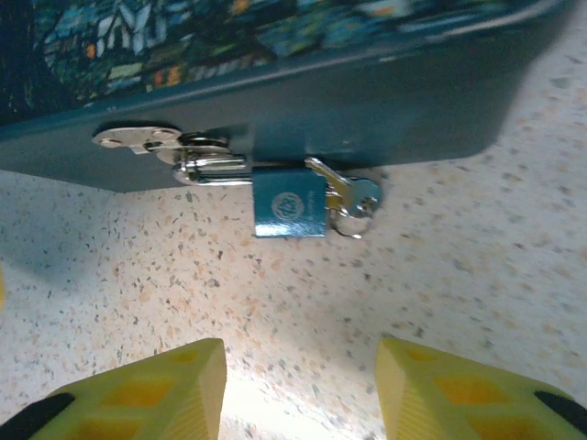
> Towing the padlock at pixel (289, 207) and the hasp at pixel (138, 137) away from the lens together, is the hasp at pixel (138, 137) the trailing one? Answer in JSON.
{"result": "yes"}
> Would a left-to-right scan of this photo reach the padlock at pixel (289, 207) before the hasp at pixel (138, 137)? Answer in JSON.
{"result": "no"}
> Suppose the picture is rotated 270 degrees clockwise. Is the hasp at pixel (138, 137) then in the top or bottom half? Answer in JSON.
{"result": "bottom"}
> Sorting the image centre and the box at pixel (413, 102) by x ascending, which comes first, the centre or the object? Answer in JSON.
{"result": "the centre"}
